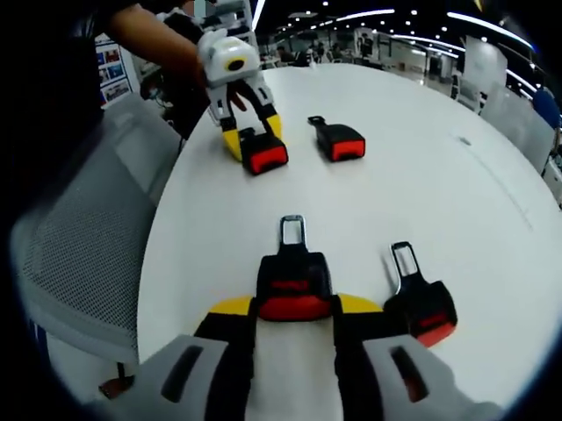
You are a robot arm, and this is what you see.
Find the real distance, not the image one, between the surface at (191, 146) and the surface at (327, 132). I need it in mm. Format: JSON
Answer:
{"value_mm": 274}
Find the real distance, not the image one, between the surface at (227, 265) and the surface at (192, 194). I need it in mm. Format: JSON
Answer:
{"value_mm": 125}
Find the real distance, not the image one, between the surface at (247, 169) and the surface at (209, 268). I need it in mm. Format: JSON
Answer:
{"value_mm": 139}
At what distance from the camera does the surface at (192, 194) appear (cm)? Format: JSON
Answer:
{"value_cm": 22.3}
